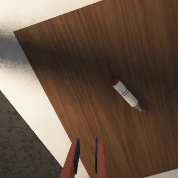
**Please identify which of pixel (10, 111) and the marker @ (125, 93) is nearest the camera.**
the marker @ (125, 93)

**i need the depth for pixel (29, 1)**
approx. 26.7 centimetres

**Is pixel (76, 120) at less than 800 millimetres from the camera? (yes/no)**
yes

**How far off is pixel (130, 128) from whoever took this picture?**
approx. 35.5 centimetres

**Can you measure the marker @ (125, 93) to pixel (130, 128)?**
approx. 10.5 centimetres

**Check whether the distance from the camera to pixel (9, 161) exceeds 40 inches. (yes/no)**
yes

